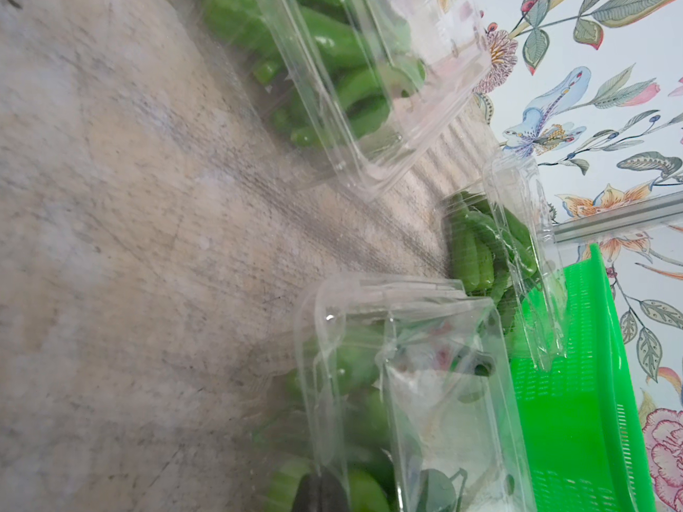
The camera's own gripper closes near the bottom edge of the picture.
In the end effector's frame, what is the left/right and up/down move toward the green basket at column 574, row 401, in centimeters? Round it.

Right 22 cm and down 12 cm.

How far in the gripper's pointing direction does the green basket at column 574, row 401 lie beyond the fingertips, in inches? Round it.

About 7 in.

